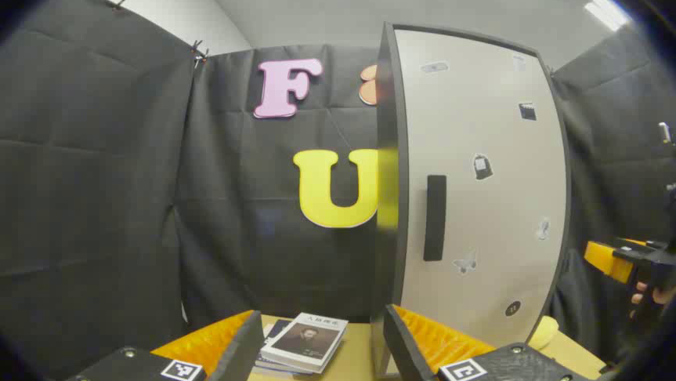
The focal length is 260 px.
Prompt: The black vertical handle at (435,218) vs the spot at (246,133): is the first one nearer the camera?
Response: Yep

